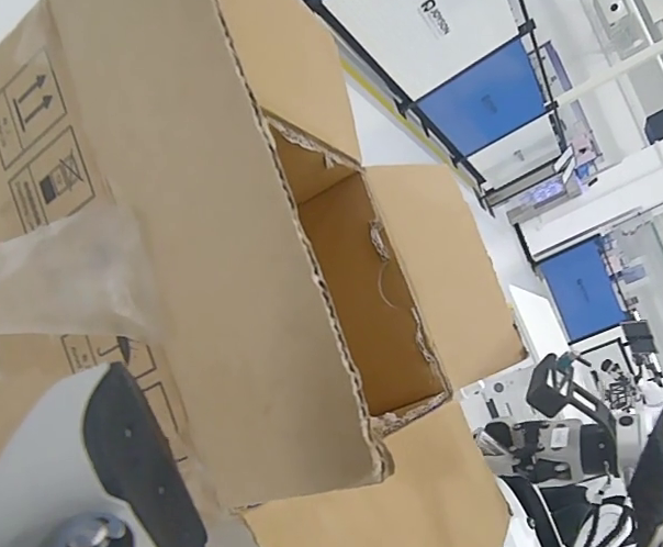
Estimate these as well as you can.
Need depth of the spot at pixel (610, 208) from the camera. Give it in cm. The spot at pixel (610, 208) sits about 569.4 cm away.
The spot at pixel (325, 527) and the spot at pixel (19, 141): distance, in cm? I'd say 22.1 cm.
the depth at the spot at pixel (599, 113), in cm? It's roughly 608.7 cm from the lens.
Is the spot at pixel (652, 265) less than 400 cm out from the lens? No.
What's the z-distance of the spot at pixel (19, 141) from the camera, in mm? Depth: 258 mm.
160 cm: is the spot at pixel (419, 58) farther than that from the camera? Yes.
